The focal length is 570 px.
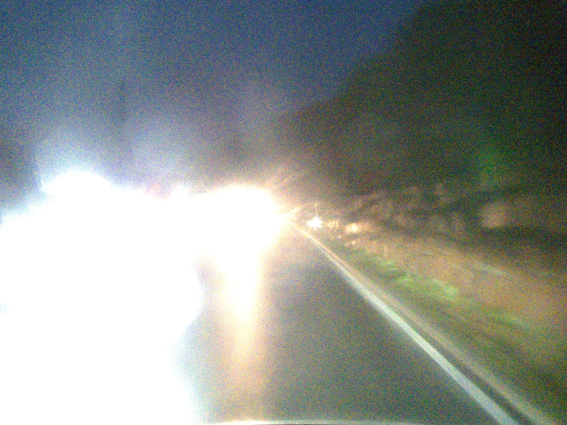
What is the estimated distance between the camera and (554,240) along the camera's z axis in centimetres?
650

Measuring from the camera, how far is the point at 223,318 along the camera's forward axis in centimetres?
811

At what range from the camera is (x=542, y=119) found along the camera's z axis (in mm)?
18056

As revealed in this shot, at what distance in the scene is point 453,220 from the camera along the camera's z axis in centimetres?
1045

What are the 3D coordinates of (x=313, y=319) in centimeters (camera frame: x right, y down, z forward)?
(43, 144, 811)

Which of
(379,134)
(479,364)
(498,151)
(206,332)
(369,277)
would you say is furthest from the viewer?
(379,134)

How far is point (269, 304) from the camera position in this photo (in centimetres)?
950

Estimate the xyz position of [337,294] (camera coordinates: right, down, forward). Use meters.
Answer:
(1.02, 1.47, 10.68)

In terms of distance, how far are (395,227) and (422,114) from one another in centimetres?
1437

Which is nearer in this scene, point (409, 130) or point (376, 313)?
point (376, 313)

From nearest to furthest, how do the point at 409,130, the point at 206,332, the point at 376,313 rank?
the point at 206,332 → the point at 376,313 → the point at 409,130

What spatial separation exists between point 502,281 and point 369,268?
6308mm

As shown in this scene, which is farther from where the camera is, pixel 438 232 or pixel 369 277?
pixel 369 277

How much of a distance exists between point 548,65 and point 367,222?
24.2ft

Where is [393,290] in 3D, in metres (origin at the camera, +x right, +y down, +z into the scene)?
(2.02, 1.37, 10.50)

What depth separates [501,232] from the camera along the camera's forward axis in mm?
8149

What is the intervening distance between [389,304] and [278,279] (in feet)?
12.8

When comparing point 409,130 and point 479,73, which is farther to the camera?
point 409,130

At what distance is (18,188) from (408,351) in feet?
233

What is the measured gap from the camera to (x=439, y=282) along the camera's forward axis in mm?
10514

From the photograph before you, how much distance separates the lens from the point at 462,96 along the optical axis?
23521 millimetres

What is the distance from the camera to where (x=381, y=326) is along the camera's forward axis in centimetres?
782

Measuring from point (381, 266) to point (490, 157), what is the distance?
252 inches
